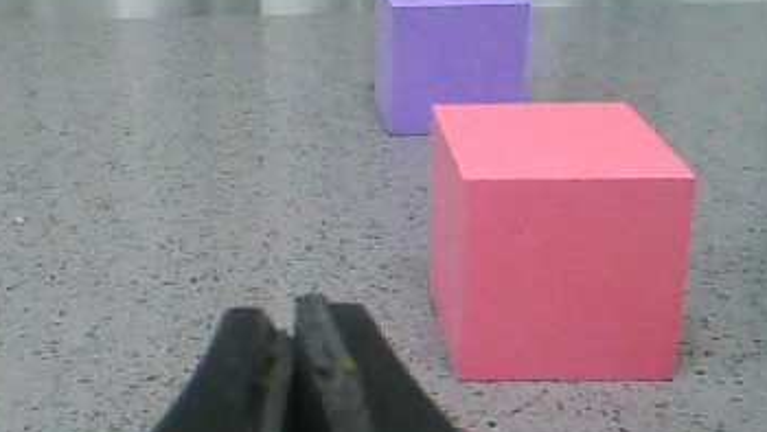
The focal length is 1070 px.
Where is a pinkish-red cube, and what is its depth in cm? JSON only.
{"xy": [562, 202], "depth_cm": 27.7}
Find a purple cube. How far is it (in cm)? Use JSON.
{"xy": [450, 33], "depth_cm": 46.6}
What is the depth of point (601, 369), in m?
0.295
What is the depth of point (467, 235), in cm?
28.1
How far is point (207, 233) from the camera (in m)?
0.386
